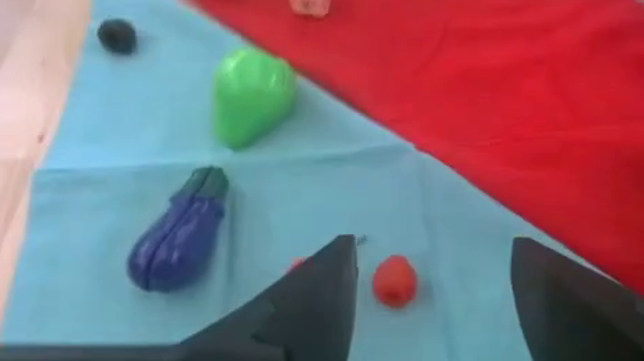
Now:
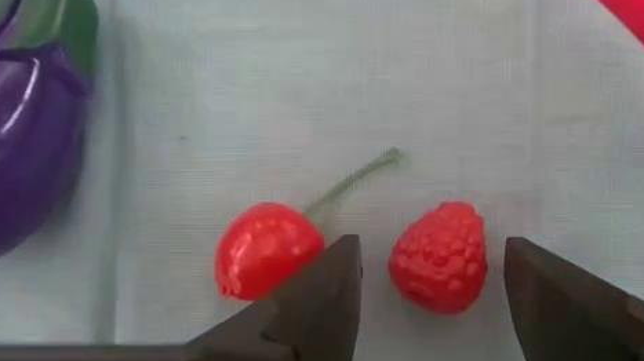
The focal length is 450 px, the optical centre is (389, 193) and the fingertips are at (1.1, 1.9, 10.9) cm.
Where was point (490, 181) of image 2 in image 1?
[409, 247]
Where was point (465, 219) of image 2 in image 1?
[402, 262]
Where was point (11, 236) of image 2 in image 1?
[184, 281]
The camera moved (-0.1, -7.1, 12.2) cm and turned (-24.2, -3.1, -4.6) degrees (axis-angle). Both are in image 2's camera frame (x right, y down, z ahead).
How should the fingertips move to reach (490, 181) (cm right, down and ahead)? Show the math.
Match in image 1: (409, 247)
Lens distortion: small
Corrected for the turn = (409, 247) rotated by (24.2, 3.1, 4.6) degrees = (438, 55)
Shift in y = 55 - 181 = -126 px
Pixels from centre = 55 - 193 = -138 px
Depth = (focal length × move down - pixels from centre × move ahead) / shift = (450 × (-7.1) - (-138) × 12.2) / (-126) = (-3195 - (-1683.6)) / (-126) = -1511.4 / (-126) = 12.0 cm
Right of the camera = (x - centre x) × depth / focal length = (490 - 389) × 12.0 / 450 = 2.7 cm
Down from the camera = (y - centre y) × depth / focal length = (181 - 193) × 12.0 / 450 = -0.3 cm
From the fingertips = (right, down, depth) - fingertips = (2.7, -0.3, 12.0) - (1.1, 1.9, 10.9) = (1.6, -2.2, 1.1) cm
Between the fingers? no
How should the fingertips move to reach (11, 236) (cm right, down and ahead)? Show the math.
Match in image 1: (184, 281)
Lens distortion: small
Corrected for the turn = (184, 281) rotated by (24.2, 3.1, 4.6) degrees = (212, 72)
Shift in x = 212 - 11 = 201 px
Pixels from centre = 212 - 389 = -177 px
Depth = (focal length × move right - pixels from centre × move ahead) / shift = (450 × (-0.1) - (-177) × 12.2) / 201 = (-45 - (-2159.4)) / 201 = 2114.4 / 201 = 10.5 cm
Right of the camera ≈ -9.0 cm
Down from the camera ≈ 1.0 cm
From the fingertips = (right, down, depth) - fingertips = (-9.0, 1.0, 10.5) - (1.1, 1.9, 10.9) = (-10.1, -0.9, -0.4) cm
Between the fingers? no
